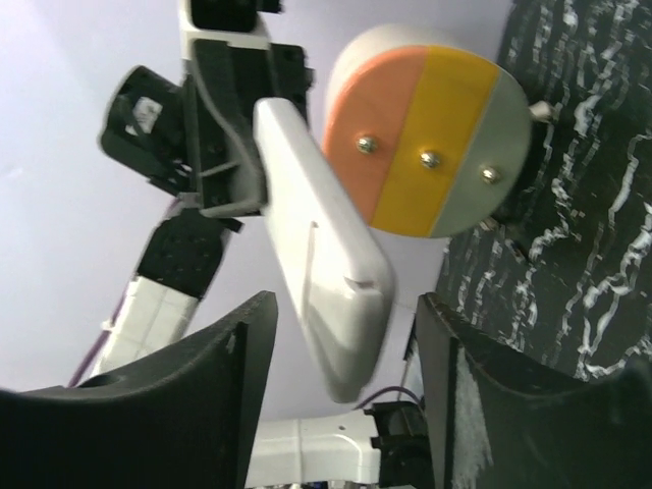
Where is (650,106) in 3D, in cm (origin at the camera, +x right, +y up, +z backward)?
(28.0, 11.9, -35.4)

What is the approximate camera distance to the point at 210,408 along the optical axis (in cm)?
8.9

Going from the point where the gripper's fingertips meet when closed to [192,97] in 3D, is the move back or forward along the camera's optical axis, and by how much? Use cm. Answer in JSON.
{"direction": "forward", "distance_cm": 11.4}

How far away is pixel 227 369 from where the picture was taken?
0.330ft

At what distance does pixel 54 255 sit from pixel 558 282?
28.04 inches

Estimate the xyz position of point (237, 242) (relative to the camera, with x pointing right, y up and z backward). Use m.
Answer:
(-0.139, 0.002, -0.726)

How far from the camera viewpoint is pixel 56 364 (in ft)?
2.494

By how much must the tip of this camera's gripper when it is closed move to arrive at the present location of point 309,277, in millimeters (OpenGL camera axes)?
(-12, 8, -1)

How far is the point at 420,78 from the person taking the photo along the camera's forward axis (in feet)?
1.478

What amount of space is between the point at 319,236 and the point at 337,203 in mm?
12

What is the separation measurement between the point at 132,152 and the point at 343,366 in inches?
10.75

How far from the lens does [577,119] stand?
17.64 inches

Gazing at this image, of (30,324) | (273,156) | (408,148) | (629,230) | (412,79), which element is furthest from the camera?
(30,324)

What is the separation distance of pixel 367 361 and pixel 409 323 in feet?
2.279

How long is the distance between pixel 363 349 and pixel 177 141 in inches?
10.24

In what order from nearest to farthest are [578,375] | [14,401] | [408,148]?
1. [14,401]
2. [578,375]
3. [408,148]

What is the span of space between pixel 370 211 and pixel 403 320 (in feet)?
1.082

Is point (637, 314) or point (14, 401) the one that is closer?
point (14, 401)

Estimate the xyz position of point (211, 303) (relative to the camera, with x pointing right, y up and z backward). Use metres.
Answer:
(-0.187, -0.097, -0.749)

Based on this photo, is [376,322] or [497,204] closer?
[376,322]

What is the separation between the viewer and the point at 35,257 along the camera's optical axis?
713mm

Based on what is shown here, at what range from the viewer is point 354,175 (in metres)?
0.510

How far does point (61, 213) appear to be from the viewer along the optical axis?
0.699 m

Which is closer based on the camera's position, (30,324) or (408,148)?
(408,148)

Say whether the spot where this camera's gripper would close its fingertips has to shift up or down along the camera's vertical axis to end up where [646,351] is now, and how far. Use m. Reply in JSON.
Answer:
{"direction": "down", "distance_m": 0.064}

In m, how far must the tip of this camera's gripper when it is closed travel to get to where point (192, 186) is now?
0.235

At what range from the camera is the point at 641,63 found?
14.67 inches
